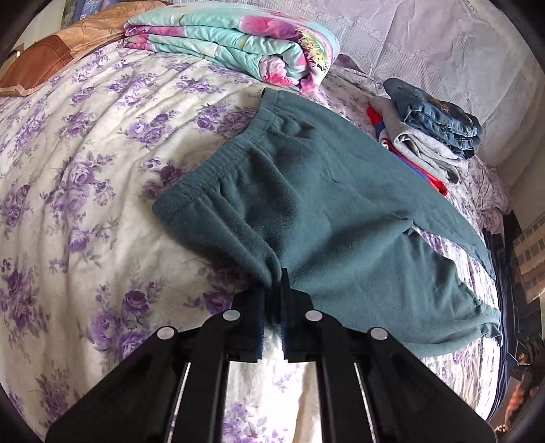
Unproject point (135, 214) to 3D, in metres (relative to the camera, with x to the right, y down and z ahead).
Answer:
(-0.086, -0.006, 0.114)

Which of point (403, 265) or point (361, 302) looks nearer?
point (361, 302)

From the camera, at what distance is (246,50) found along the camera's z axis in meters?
0.25

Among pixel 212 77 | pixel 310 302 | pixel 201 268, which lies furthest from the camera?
pixel 212 77

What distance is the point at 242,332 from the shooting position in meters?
0.07

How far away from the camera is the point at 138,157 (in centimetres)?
13.6

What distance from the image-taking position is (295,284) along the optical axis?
12.3 centimetres

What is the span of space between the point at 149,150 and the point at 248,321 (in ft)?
0.49

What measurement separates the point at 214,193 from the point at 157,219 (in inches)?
1.60

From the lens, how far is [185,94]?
19.2 cm

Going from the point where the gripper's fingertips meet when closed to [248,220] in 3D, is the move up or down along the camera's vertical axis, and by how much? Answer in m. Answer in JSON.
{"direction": "up", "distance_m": 0.037}

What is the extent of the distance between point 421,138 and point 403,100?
8.0cm

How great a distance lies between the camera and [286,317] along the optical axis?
0.08 meters

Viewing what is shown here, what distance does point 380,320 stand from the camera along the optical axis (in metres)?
0.14

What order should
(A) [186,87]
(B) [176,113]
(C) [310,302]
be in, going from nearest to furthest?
(C) [310,302] → (B) [176,113] → (A) [186,87]

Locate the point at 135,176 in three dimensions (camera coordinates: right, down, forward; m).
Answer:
(-0.099, -0.035, 0.127)

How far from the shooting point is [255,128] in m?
0.17

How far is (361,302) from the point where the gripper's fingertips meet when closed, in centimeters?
7.8

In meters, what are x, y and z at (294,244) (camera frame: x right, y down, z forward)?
(0.015, 0.013, 0.128)

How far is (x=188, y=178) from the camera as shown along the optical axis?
0.12 meters

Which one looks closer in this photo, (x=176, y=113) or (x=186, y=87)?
(x=176, y=113)

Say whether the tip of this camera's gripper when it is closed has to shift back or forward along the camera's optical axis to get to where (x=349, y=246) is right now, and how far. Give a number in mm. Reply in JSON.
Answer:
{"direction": "forward", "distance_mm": 27}

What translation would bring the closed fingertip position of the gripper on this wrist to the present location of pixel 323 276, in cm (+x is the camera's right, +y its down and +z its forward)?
(3.6, 0.2, 0.6)

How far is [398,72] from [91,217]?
817mm

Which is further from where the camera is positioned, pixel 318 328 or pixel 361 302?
pixel 361 302

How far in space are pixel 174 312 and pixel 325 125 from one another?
0.771 ft

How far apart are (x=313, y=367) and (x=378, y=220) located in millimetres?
152
